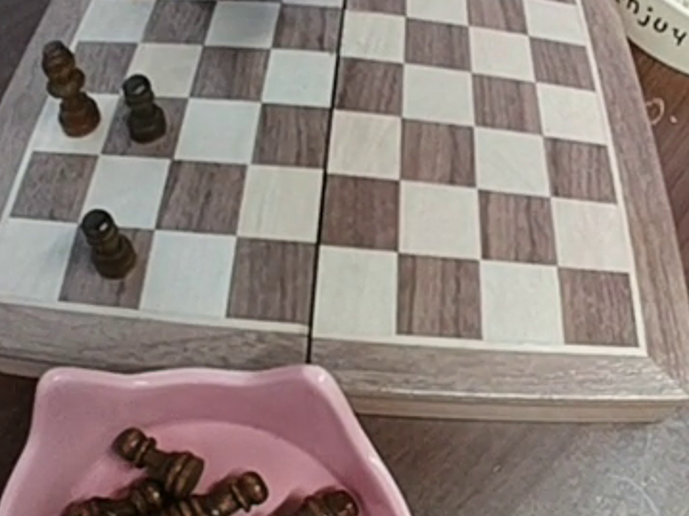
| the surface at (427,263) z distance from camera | 0.22 m |
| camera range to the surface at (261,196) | 0.23 m |
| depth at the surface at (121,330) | 0.21 m |
